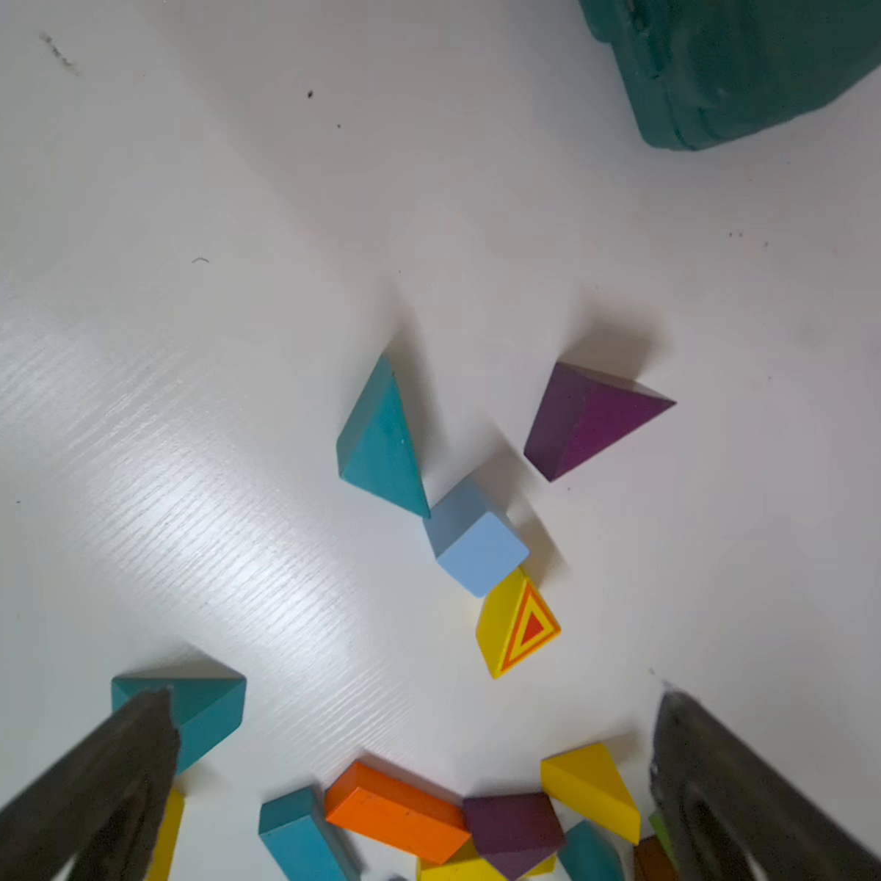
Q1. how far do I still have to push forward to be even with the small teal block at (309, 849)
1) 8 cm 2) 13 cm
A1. 1)

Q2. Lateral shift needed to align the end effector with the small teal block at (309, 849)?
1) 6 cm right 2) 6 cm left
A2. 2)

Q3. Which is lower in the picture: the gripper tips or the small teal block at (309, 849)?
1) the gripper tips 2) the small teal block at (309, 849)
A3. 2)

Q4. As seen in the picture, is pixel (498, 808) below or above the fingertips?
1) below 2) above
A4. 1)

